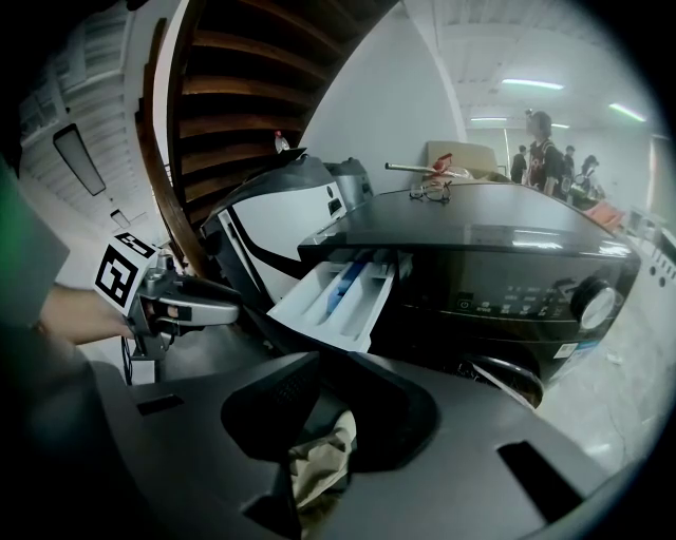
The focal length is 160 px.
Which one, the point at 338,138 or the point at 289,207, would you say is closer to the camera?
the point at 289,207

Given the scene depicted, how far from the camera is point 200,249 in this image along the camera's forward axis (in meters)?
1.11

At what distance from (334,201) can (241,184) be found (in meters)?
1.27

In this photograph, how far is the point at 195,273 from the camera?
1108 millimetres

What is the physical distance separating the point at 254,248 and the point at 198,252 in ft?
3.23

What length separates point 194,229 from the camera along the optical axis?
127.0 centimetres

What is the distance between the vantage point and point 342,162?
1.06m

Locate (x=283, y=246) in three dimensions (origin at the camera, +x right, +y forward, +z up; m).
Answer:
(-0.188, 0.561, 0.098)

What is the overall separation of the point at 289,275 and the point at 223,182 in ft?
4.33

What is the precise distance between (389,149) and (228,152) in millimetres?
1390

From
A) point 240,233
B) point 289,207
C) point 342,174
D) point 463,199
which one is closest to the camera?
point 463,199

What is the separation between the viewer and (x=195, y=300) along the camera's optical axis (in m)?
0.16

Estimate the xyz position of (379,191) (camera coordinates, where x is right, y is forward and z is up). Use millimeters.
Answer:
(446, 1473, 823)

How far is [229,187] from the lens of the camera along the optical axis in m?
1.24

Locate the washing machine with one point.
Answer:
(508,264)

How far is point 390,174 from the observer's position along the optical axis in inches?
52.49

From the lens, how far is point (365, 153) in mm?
1301

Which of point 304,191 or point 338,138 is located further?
point 338,138
